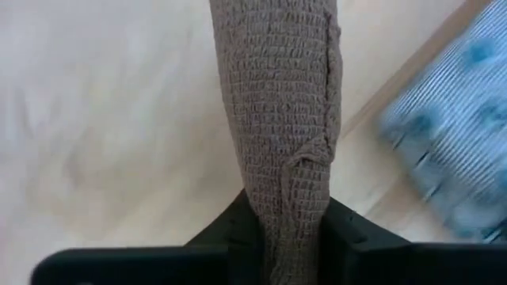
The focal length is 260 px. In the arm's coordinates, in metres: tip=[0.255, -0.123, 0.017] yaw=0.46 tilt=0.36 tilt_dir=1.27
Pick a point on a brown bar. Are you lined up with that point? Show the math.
Brown bar: at (276, 103)
Where the gripper would land: (253, 170)
Offset right in the image ≈ -0.011 m, after correcting for the viewing angle (in raw pixels, the point is right of the landing spot)
Offset up in the image ≈ 0.034 m
Image right, in the arm's axes = (cos(yaw), sin(yaw)) = (cos(0.46), sin(0.46)) = (0.896, 0.444)
Image up, in the arm's axes = (-sin(yaw), cos(yaw)) = (-0.444, 0.896)
Move = offset right · image right + offset up · image up = -0.011 · (0.896, 0.444) + 0.034 · (-0.444, 0.896) = (-0.025, 0.026) m
New position = tip + move = (0.255, -0.123) + (-0.025, 0.026) = (0.230, -0.097) m
Length of the move = √((-0.025)² + 0.026²) = 0.036 m
Lined up (within 0.02 m)? 0.036 ≥ 0.02, so no
